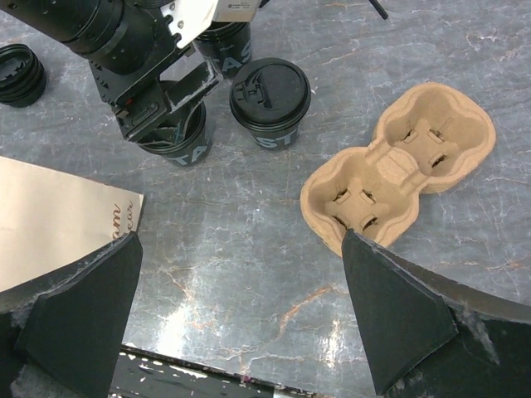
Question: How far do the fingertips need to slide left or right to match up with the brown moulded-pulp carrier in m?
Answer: Right: 0.164 m

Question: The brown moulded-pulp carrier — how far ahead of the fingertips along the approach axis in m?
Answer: 0.183 m

